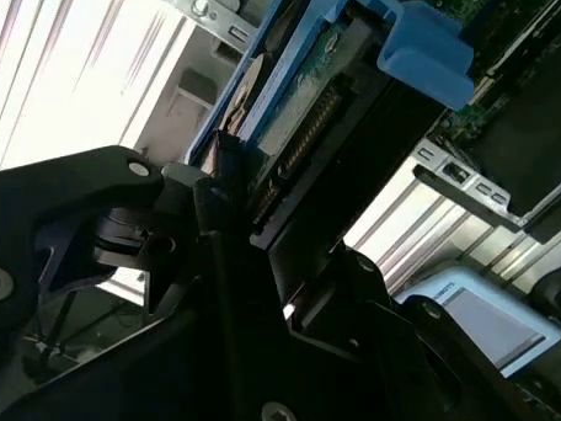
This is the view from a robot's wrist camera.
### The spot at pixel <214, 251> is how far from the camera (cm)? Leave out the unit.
9.2

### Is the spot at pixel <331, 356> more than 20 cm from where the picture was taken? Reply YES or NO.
NO

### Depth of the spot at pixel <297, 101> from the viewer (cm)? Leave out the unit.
13.6

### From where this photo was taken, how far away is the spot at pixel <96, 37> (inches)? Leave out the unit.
17.6

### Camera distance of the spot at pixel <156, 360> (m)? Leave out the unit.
0.072

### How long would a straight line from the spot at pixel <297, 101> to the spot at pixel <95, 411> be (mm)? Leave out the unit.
98

